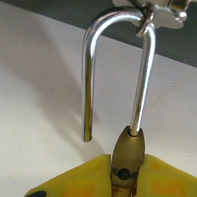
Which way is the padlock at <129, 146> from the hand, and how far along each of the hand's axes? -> Right 0.1 inches, up 0.5 inches, back 0.1 inches.
